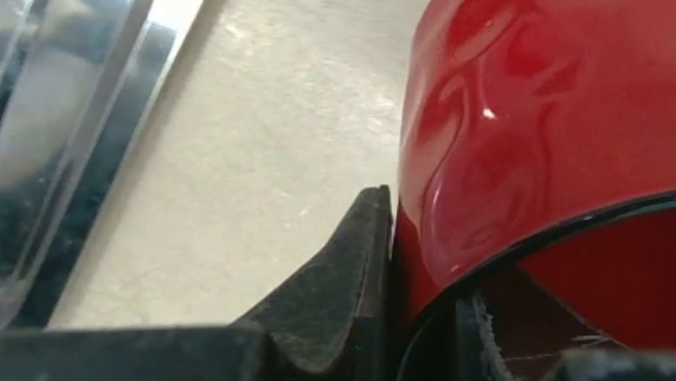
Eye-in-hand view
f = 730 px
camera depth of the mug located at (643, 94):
10.1 cm.
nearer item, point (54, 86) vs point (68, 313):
Point (54, 86).
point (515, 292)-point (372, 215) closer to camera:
Point (515, 292).
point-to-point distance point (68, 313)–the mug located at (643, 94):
20.5 cm.
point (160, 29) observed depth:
19.9 cm.
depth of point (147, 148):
21.8 cm.
